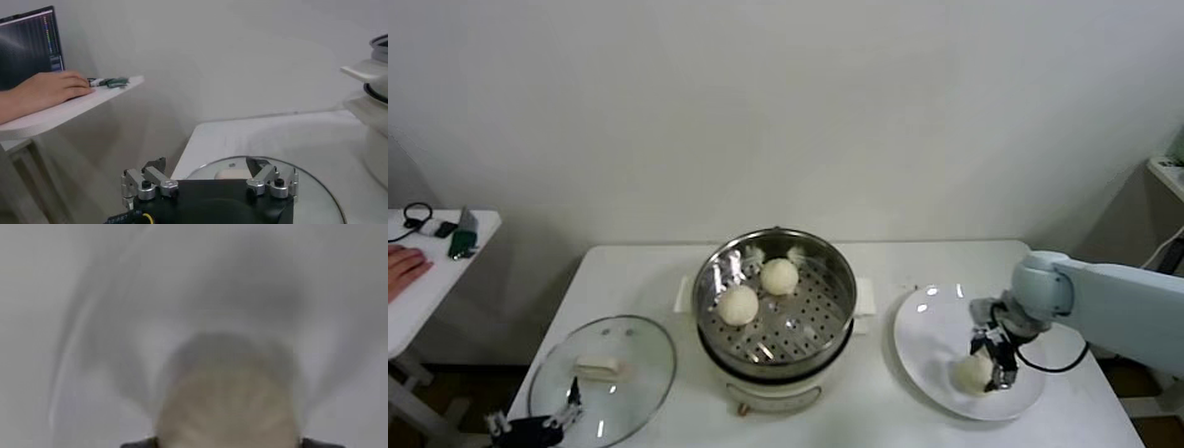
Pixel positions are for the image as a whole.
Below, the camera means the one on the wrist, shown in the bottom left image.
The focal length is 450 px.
Tell me the distance between the camera and the baozi at (227,416). (in mm) Roughly is fine.
approx. 234 mm
Please determine how far apart the baozi at (227,416) and the point at (135,224) are. (in mm) Roughly is fine.
approx. 118 mm
Quick one: depth of the point at (344,261), in mm? Roughly is fine.
approx. 244 mm
